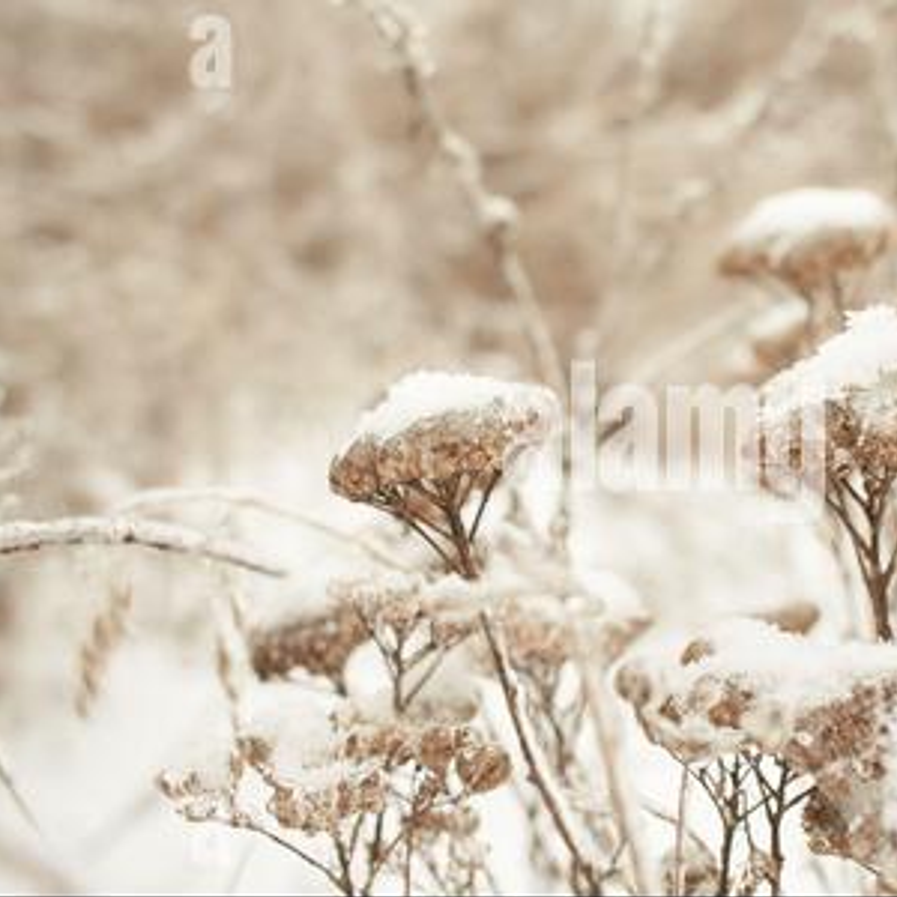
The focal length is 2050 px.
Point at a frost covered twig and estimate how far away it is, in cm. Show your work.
Location: (252, 506)
Edge pixels: (124, 500), (405, 563)
Size in the image = √((405 − 124)² + (563 − 500)²) = 288 px
True size ≈ 8.2 cm
Depth = focal length × true size / size in the image = 2050 × 8.2 / 288 = 58.4 cm
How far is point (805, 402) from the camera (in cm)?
46.5
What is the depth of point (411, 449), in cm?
47.8
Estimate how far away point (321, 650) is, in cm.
57.0
